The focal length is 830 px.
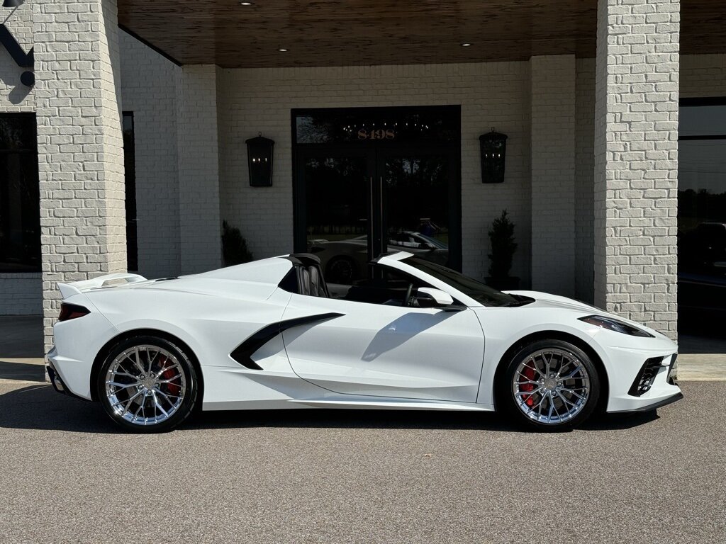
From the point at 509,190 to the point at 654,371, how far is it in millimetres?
7768

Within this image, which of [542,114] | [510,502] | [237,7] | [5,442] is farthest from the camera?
[542,114]

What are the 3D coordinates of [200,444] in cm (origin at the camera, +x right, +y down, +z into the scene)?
(-111, 117, 567)

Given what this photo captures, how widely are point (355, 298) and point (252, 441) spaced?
1580 millimetres

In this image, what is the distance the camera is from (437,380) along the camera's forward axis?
593 cm

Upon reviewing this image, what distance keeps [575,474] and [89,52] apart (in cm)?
612

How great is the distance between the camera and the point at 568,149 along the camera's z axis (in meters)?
12.9

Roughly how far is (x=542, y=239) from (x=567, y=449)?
7864 mm

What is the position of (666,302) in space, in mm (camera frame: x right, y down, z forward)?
(2839, 289, 7812)

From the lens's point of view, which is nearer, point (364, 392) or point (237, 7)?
point (364, 392)

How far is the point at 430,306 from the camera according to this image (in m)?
6.07

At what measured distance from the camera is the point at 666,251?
7.83m

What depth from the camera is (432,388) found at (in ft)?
19.5

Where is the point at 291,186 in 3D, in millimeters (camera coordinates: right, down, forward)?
(-1178, -1399, 13656)

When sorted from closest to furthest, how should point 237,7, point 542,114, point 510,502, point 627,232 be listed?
point 510,502 → point 627,232 → point 237,7 → point 542,114

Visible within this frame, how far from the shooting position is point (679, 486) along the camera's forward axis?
4609 millimetres

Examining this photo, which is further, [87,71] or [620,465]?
[87,71]

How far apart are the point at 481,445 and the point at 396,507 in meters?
1.37

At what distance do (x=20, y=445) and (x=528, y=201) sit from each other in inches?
372

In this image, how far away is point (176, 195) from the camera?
13.7m

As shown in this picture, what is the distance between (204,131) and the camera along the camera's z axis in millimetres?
13219

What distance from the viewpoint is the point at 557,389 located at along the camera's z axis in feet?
19.2

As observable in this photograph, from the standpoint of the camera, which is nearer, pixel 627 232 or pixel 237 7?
pixel 627 232
